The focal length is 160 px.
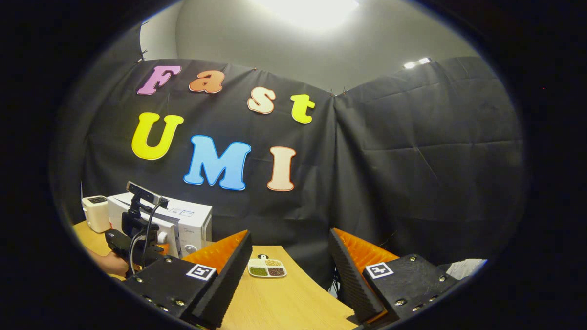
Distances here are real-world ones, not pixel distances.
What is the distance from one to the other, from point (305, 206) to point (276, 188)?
0.229 metres

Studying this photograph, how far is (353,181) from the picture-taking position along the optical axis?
2.835ft

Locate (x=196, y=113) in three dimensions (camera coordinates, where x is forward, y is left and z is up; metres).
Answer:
(0.747, 0.565, 0.346)

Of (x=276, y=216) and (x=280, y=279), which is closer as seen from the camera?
(x=280, y=279)

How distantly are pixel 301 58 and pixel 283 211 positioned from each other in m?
1.749

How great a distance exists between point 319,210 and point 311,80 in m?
1.343

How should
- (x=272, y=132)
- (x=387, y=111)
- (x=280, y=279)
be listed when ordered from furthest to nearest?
(x=272, y=132), (x=387, y=111), (x=280, y=279)

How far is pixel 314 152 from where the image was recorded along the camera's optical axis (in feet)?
3.381

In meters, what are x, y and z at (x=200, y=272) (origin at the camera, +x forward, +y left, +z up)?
(0.059, 0.054, -0.071)

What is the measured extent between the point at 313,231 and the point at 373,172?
0.555 m

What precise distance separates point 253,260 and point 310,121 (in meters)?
1.022

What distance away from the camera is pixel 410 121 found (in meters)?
0.587

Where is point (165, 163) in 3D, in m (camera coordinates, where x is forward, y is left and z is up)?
(0.638, 0.689, 0.013)

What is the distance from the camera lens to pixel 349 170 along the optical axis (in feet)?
2.965

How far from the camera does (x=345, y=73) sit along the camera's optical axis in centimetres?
144.0

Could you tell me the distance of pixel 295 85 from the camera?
1.081 m

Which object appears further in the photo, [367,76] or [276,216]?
[367,76]

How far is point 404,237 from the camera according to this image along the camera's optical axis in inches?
20.28

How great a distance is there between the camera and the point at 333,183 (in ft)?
3.206

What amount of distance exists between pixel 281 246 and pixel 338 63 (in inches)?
82.06

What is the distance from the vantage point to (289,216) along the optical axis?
89.6 centimetres

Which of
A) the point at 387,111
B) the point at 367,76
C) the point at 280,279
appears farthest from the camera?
the point at 367,76

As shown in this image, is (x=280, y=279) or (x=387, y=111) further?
(x=387, y=111)
